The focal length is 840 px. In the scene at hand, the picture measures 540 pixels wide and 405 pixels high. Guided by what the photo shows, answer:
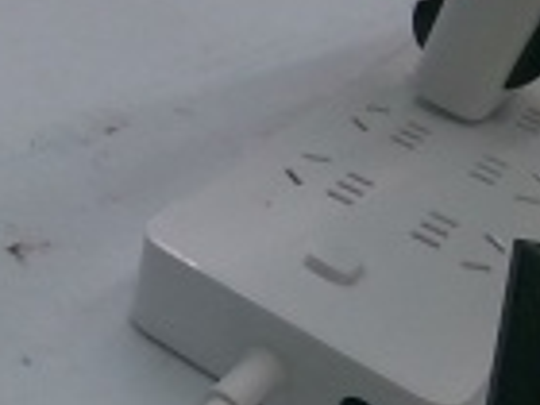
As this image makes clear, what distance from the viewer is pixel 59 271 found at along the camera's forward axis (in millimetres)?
231

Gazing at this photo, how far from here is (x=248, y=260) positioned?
0.205 meters

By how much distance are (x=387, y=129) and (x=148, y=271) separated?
0.331 feet

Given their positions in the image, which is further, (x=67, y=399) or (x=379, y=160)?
(x=379, y=160)

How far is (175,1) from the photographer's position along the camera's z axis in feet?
1.313

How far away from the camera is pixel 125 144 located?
0.292 meters

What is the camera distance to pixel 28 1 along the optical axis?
1.221 ft

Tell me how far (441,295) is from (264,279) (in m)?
0.043

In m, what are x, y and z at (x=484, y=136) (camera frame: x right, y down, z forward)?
(0.065, -0.020, 0.281)

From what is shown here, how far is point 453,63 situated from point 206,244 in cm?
11.6

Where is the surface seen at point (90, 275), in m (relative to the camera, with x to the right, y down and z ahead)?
(-0.051, 0.021, 0.233)

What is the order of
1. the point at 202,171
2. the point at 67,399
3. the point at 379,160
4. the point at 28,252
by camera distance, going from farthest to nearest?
the point at 202,171, the point at 379,160, the point at 28,252, the point at 67,399

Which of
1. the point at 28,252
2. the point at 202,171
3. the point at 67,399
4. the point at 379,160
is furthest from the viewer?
the point at 202,171

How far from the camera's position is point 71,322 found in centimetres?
21.6

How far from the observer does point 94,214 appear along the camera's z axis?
0.257 meters

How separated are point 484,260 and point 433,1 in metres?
0.100

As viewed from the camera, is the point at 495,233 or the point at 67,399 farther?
the point at 495,233

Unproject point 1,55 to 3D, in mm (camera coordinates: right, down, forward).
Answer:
(-107, -59, 328)

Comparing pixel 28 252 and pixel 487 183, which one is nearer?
pixel 28 252

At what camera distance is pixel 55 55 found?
1.104 feet

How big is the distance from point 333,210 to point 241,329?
0.048m

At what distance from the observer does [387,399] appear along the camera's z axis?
18.5cm

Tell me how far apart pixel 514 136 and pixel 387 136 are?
0.044 meters
